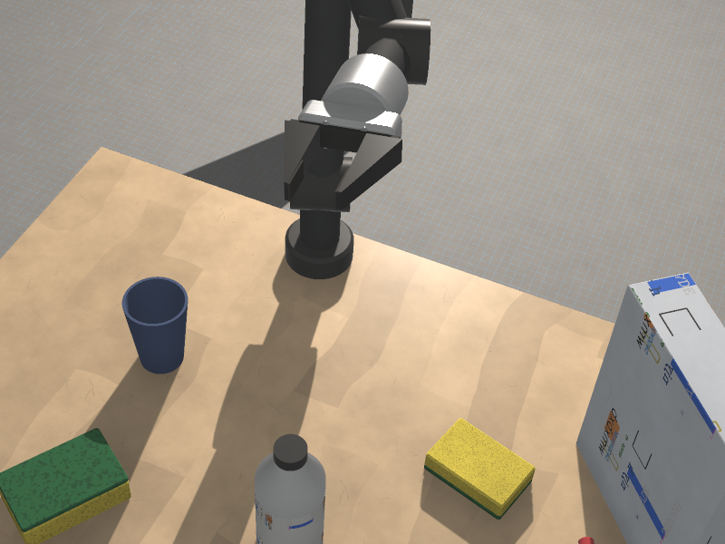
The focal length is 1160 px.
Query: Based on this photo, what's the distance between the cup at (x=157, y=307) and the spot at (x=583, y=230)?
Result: 1.43 m
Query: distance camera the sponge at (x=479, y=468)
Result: 1.17 m
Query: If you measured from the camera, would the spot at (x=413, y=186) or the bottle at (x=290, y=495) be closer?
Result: the bottle at (x=290, y=495)
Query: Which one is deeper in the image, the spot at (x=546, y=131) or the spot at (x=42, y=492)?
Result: the spot at (x=546, y=131)
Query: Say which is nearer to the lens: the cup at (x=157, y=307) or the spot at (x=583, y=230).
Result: the cup at (x=157, y=307)
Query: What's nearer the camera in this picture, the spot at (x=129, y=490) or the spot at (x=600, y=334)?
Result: the spot at (x=129, y=490)
